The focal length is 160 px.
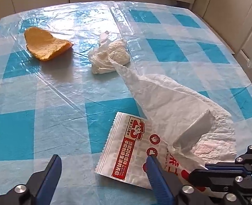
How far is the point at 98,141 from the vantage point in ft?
0.48

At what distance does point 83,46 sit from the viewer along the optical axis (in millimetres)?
218

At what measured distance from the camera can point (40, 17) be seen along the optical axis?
25.8cm

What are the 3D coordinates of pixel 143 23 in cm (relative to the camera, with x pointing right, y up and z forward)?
(3.7, 15.1, 28.1)

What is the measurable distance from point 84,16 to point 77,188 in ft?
0.95

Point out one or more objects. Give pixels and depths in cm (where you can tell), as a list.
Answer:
- red-and-white paper wrapper (127,153): 14.0 cm
- table (21,129): 13.7 cm
- bag (168,108): 12.7 cm
- crumpled white tissue (110,56)
- orange peel (45,45): 20.4 cm

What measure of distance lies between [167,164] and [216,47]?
27.4 cm

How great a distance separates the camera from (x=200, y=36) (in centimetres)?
29.5

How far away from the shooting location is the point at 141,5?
33.2 cm

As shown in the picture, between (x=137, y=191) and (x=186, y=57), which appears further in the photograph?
(x=186, y=57)

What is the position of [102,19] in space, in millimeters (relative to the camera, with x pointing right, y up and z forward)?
(-39, 156, 269)

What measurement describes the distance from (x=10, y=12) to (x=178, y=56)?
1090 mm

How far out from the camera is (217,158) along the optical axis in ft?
0.49

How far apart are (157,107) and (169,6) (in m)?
0.36

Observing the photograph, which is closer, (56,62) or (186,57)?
(56,62)

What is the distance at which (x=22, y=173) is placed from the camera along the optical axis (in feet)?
0.37

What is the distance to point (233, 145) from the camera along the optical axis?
0.525 ft
